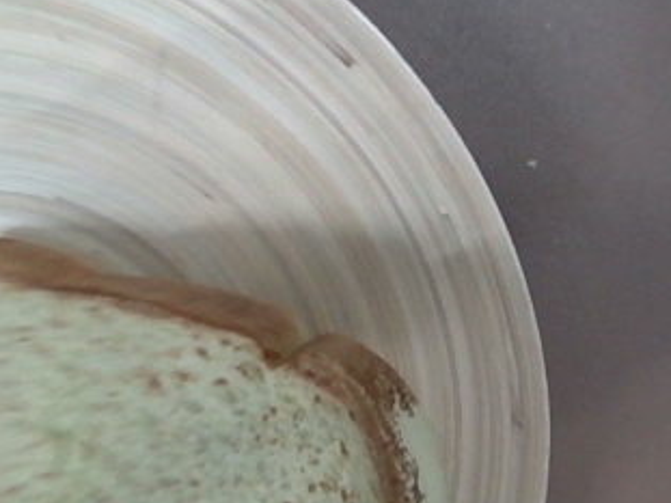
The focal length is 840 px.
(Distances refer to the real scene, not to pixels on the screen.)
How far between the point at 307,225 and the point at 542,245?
7.4 cm

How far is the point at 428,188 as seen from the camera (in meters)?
0.200

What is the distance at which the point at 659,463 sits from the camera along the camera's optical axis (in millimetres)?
253

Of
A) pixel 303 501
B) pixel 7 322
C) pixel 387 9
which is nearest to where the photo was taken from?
pixel 303 501

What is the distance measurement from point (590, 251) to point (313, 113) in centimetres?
9.5

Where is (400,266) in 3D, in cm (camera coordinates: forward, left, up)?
(20.7, -1.6, -0.4)

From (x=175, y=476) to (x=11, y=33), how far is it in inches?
4.26

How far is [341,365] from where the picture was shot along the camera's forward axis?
0.541 ft

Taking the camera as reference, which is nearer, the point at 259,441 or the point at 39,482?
the point at 259,441

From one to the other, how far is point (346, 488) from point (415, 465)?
16 millimetres

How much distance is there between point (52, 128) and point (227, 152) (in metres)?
0.043

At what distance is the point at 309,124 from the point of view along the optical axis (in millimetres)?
202

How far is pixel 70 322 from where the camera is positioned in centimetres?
19.5

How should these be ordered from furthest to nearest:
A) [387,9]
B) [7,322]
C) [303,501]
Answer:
[387,9] → [7,322] → [303,501]

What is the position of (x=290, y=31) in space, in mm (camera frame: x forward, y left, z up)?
(194, 10, 50)

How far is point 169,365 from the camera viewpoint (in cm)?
18.6

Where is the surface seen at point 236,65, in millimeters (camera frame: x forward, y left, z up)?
(200, 22, 43)

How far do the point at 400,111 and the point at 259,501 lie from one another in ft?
0.305

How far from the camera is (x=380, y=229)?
206 millimetres

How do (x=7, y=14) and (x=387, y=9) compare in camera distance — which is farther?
(x=387, y=9)

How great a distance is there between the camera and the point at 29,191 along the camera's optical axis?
221 mm

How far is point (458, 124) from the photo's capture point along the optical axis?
0.769 ft
